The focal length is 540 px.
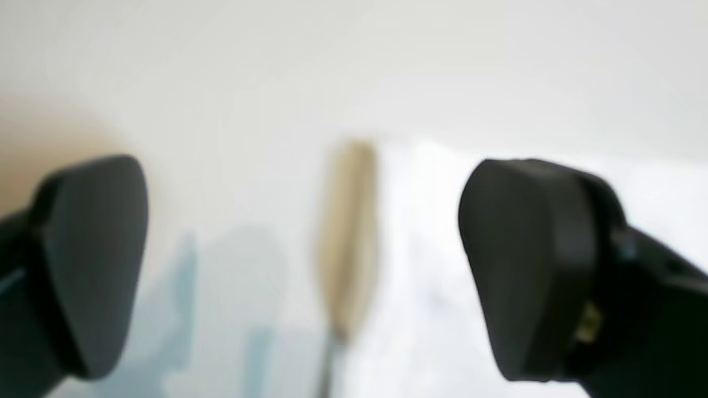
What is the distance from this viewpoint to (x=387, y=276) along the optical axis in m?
0.197

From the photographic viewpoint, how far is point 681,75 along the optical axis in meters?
0.229

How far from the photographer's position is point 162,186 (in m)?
0.181

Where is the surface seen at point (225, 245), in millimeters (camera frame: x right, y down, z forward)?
(-44, 16, 184)

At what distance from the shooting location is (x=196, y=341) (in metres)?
0.181

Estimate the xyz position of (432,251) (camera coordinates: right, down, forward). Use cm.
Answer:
(2.9, 1.9, 20.2)

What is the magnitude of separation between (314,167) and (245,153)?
2.5cm

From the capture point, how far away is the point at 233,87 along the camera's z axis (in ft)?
0.618

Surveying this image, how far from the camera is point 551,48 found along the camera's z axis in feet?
0.711

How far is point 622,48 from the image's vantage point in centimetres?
22.3

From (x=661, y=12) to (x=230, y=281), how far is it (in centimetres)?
20.3

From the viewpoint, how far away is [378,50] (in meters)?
0.201

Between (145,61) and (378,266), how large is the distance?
10.8 cm

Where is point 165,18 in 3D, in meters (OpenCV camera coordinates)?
(-0.065, -0.063, 0.184)

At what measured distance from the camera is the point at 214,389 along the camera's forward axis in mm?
181

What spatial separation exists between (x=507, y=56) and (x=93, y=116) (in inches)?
6.04

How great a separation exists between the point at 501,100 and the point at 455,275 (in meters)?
0.069

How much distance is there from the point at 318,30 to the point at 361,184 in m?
0.058
